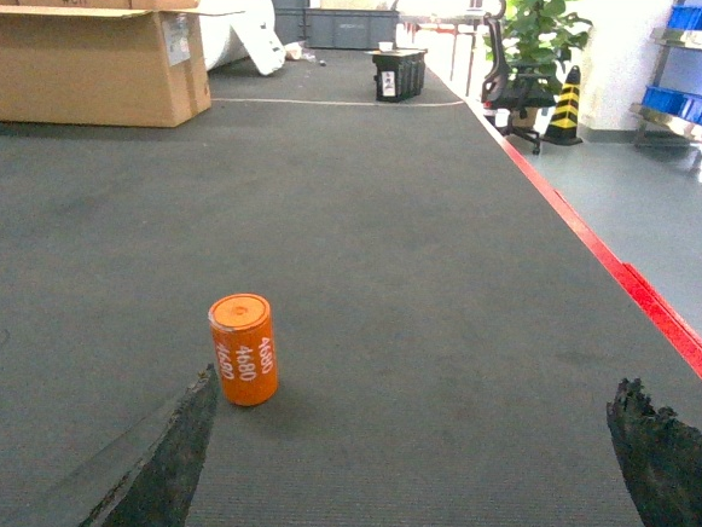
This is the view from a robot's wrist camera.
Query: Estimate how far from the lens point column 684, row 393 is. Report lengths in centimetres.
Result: about 41.0 cm
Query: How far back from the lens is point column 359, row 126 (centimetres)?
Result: about 123.1 cm
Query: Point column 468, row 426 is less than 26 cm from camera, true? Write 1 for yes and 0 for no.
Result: 0
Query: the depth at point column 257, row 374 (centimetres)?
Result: about 37.2 cm
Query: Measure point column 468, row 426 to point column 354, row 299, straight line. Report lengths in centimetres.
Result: about 20.0 cm
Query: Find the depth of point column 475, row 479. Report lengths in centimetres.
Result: about 33.1 cm
